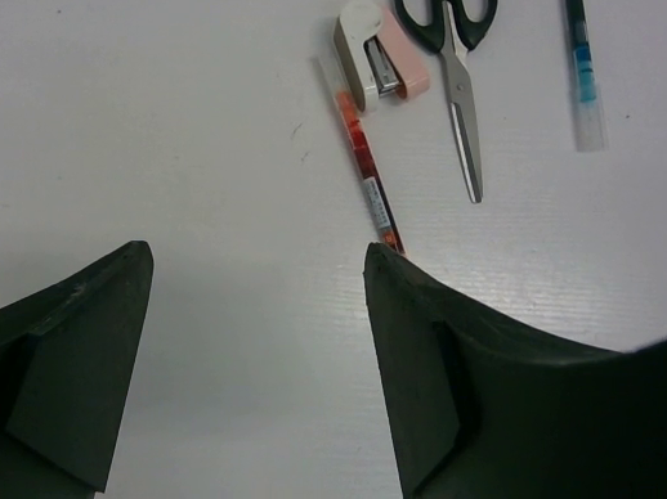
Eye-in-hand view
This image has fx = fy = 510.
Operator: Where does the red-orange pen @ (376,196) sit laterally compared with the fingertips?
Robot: Right: 2.5in
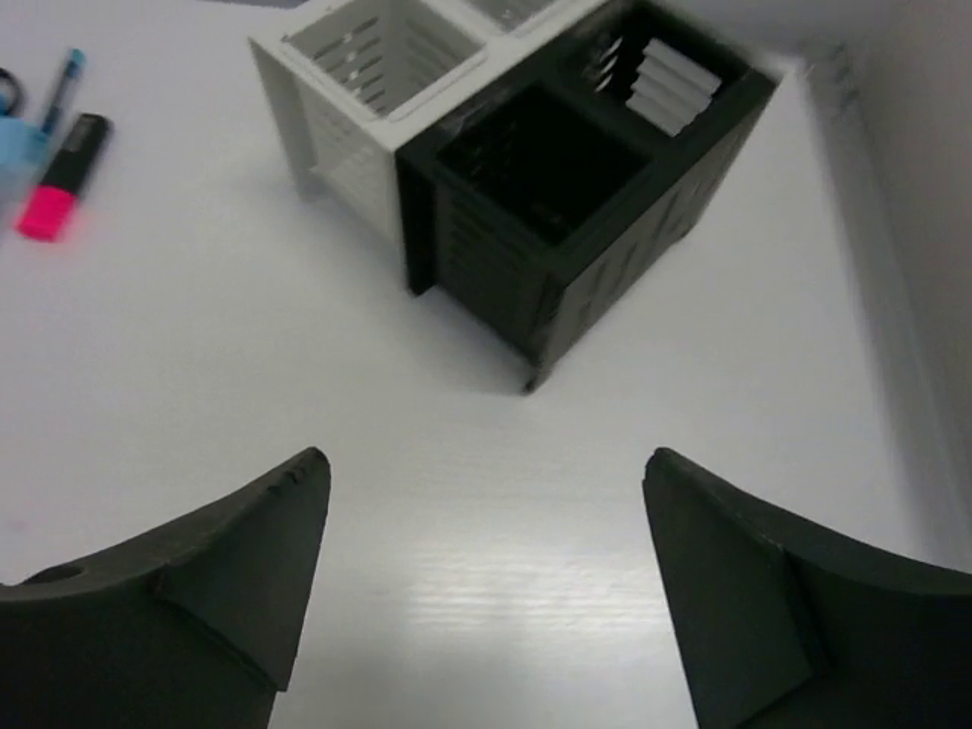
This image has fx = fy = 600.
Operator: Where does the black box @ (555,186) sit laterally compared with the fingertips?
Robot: Right: 1.5in
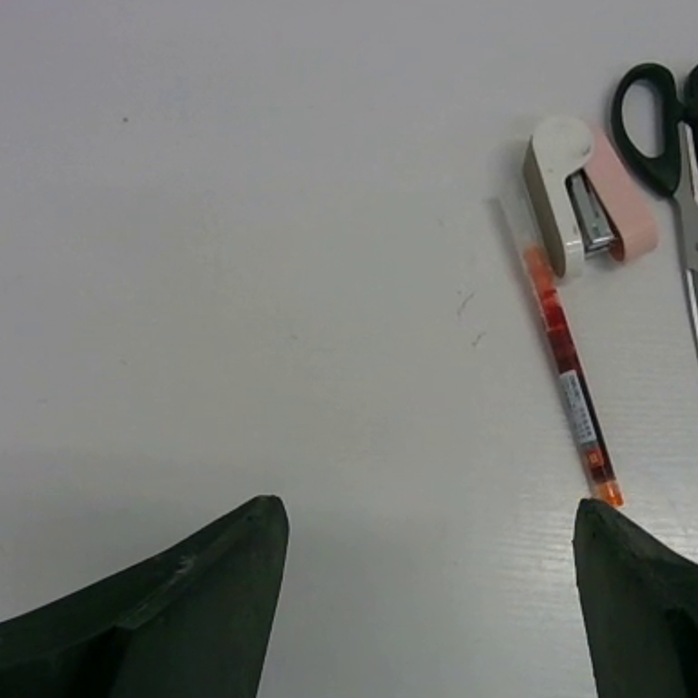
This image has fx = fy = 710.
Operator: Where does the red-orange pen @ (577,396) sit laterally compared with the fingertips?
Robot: Right: 2.2in
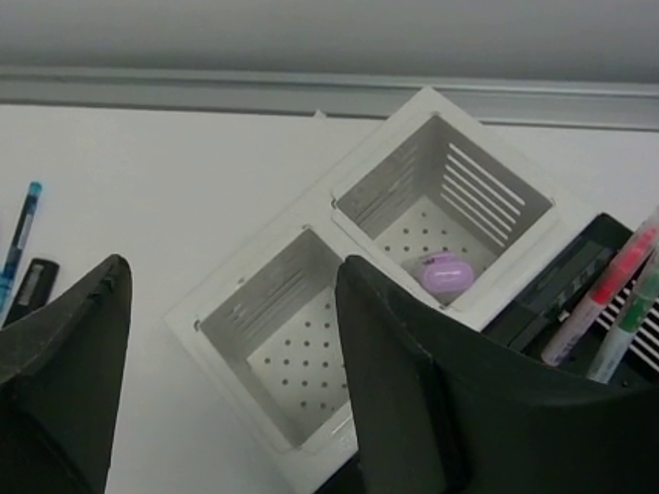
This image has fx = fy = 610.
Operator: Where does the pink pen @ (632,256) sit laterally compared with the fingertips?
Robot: Right: 6.7in
